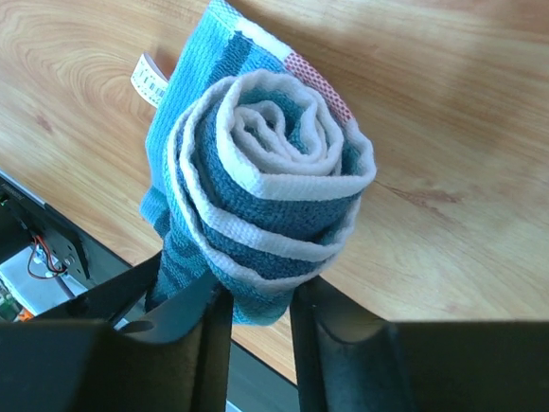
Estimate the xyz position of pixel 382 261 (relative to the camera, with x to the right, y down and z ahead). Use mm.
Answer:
(45, 23, 155)

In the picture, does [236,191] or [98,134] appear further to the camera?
[98,134]

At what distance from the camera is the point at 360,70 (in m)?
0.115

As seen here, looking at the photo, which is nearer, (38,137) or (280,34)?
(280,34)

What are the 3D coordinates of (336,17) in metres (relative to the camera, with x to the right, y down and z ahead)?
(0.019, -0.056, 0.109)

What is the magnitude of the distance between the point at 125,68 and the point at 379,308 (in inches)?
6.58

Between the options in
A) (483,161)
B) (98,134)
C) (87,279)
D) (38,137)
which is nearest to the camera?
(483,161)

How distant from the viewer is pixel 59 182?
0.305 m

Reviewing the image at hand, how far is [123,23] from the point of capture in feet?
0.521

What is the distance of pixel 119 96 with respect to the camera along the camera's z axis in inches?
7.49

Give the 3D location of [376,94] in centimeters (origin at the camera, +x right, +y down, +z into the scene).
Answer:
(3.2, -3.5, 11.6)

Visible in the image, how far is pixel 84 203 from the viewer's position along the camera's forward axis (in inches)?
11.77

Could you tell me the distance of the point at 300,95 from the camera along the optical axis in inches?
3.87

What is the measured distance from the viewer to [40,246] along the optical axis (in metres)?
0.417

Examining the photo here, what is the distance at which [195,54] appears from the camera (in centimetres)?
12.8

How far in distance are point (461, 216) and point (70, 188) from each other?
0.954ft

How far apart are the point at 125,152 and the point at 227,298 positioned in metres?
0.150

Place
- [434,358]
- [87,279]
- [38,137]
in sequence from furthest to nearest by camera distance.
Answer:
1. [87,279]
2. [38,137]
3. [434,358]

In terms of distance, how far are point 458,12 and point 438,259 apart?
84 millimetres

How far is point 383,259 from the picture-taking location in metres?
0.154

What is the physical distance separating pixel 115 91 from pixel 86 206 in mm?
146

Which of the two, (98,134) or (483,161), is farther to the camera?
(98,134)

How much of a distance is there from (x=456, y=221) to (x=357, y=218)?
0.121ft
